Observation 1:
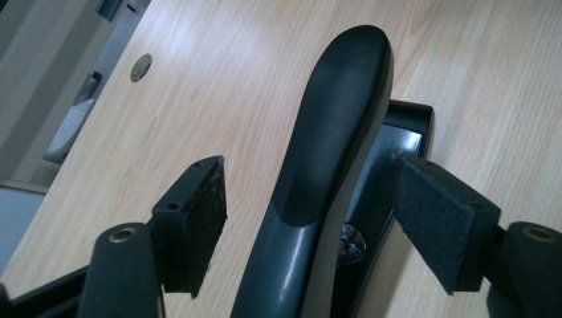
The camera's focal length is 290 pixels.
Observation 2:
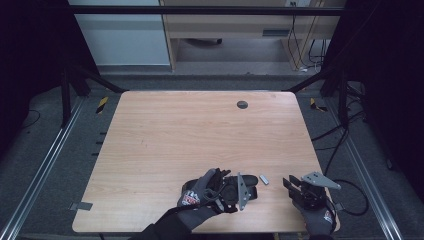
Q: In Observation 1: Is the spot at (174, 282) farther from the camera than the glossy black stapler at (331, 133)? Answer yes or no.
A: No.
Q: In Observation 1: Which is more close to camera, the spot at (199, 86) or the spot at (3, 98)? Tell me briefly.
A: The spot at (199, 86).
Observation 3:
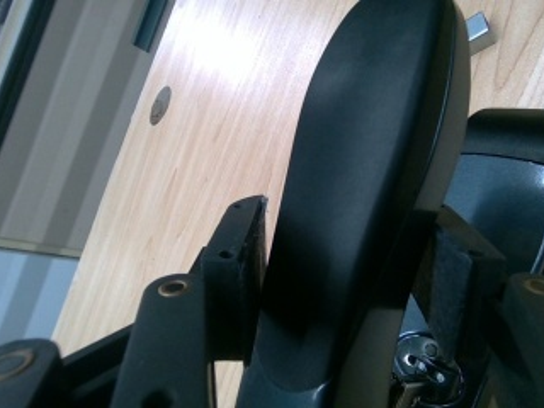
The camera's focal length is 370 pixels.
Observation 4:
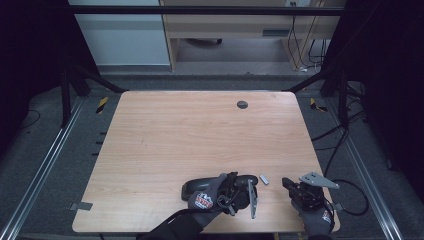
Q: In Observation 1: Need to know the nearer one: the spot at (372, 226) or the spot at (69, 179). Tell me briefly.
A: The closer one is the spot at (372, 226).
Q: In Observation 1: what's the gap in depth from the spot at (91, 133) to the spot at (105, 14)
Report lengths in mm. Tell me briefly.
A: The spot at (105, 14) sits 832 millimetres further back.
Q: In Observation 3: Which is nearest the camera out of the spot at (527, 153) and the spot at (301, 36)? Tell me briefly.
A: Should be the spot at (527, 153).
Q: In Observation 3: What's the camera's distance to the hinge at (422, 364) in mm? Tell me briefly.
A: It's roughly 134 millimetres from the lens.
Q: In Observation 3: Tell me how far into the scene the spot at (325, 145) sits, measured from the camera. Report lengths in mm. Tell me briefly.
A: About 70 millimetres from the camera.
